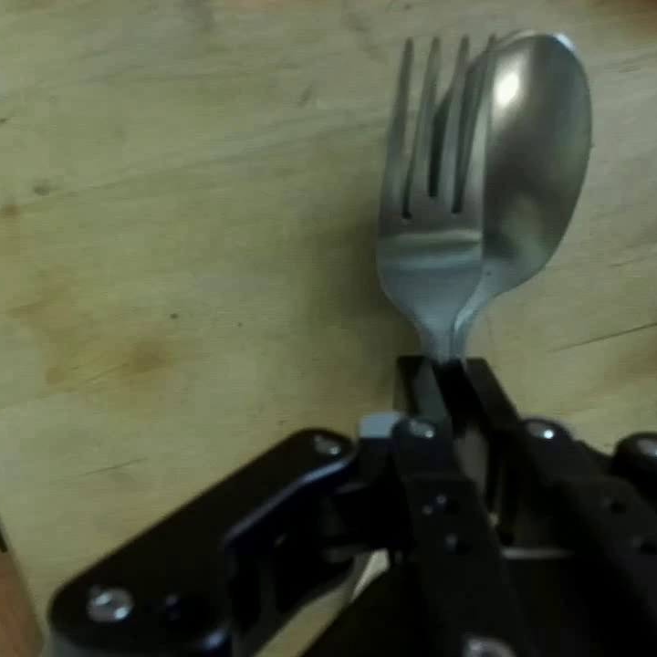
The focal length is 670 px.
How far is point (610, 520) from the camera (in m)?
0.094
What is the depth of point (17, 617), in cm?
116.5
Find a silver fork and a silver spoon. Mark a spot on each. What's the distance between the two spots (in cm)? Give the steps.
Silver fork: at (431, 260), depth ~ 15.1 cm
Silver spoon: at (536, 155), depth ~ 14.4 cm
Difference in the image plane ~ 3.1 cm
Depth difference = 15.1 - 14.4 = 0.7 cm
Distance = sqrt(difference in the image plane**2 + depth difference**2) = sqrt(3.1**2 + 0.7**2) = 3.2 cm
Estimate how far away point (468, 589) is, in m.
0.078
